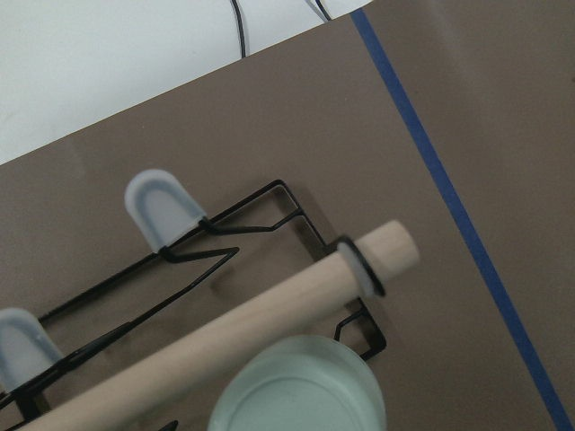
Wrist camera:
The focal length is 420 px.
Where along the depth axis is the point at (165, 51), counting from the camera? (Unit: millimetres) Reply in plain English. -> The estimated depth of the point at (165, 51) from the camera is 423 millimetres.
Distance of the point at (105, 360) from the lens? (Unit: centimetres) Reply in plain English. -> From the viewpoint of this photo, the point at (105, 360) is 29.1 centimetres away.
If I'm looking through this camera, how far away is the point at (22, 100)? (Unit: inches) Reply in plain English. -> The estimated depth of the point at (22, 100) from the camera is 16.7 inches.
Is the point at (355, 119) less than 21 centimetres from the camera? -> No.
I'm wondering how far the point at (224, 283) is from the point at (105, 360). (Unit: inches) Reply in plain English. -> Measured in 3D, the distance from the point at (105, 360) to the point at (224, 283) is 3.9 inches.
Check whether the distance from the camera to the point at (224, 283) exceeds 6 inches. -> Yes.
